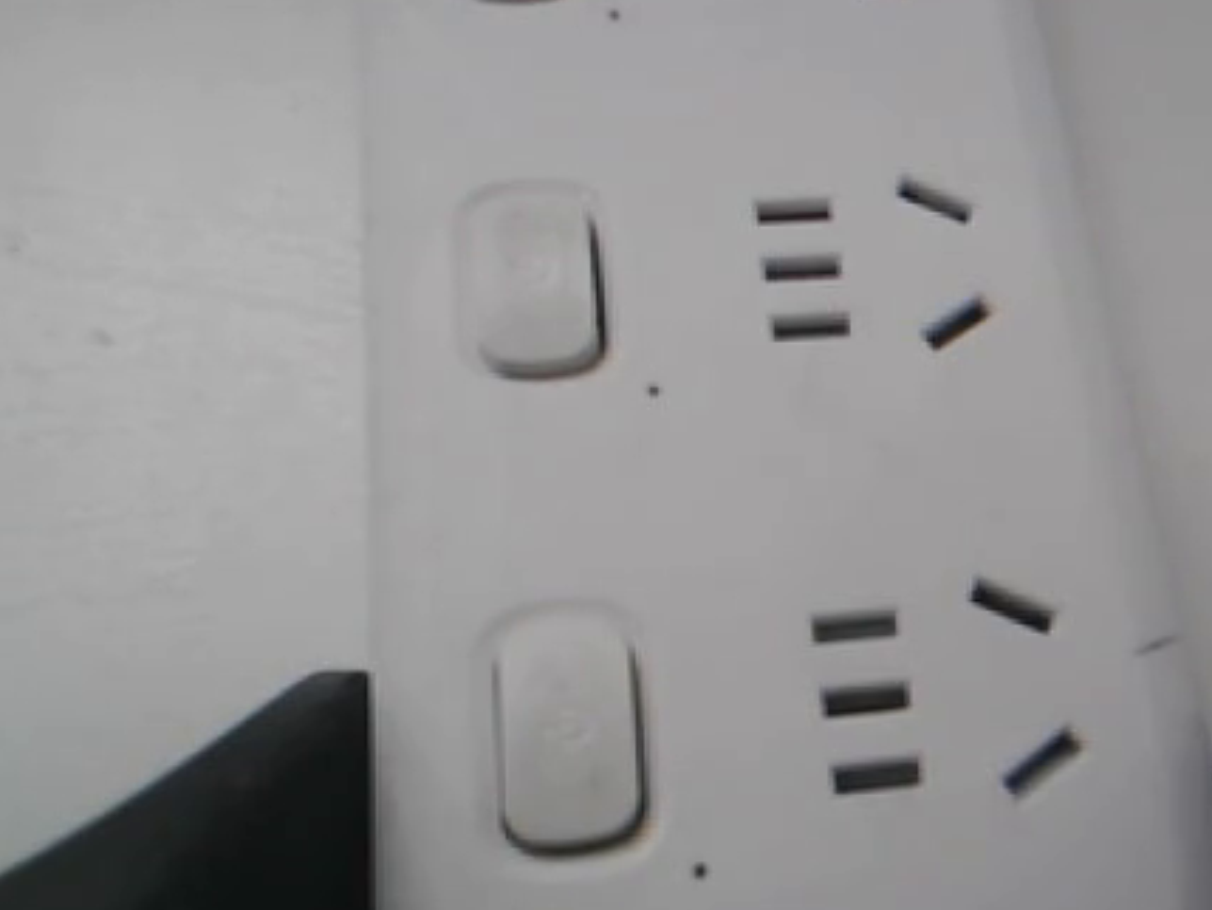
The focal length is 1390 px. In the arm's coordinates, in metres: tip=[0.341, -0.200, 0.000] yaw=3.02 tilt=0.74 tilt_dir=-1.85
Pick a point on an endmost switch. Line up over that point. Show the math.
Endmost switch: pixel (563, 665)
Where the gripper would land: (819, 830)
Offset right in the picture ≈ -0.023 m
Offset up in the picture ≈ 0.012 m
Picture right, in the arm's axes = (cos(yaw), sin(yaw)) = (cos(3.02), sin(3.02)) = (-0.993, 0.121)
Picture up, in the arm's axes = (-sin(yaw), cos(yaw)) = (-0.121, -0.993)
Move = offset right * picture right + offset up * picture up = -0.023 * (-0.993, 0.121) + 0.012 * (-0.121, -0.993) = (0.021, -0.015) m
New position = tip + move = (0.341, -0.200) + (0.021, -0.015) = (0.362, -0.215) m
Distance to move = sqrt(0.021^2 + (-0.015)^2) = 0.026 m
Already lined up (within 0.02 m)? 0.026 >= 0.02, so no
